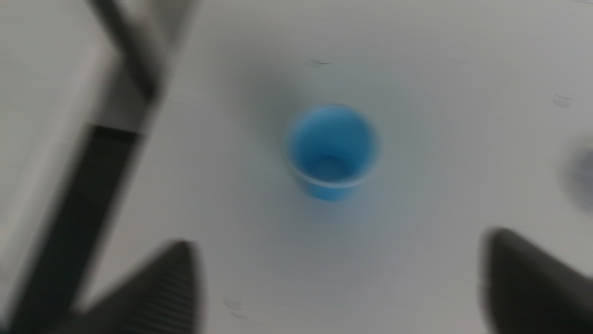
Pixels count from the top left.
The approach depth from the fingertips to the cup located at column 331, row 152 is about 310 mm.
